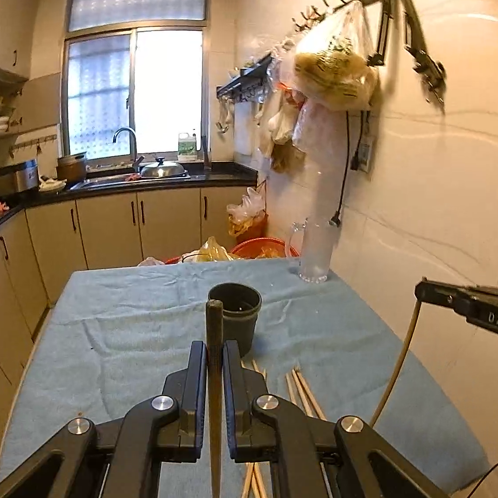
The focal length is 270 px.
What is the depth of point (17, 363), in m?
1.127
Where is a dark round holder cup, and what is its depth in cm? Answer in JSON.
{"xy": [237, 322], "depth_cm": 39.8}
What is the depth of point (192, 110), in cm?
185.2
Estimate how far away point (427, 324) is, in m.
0.502
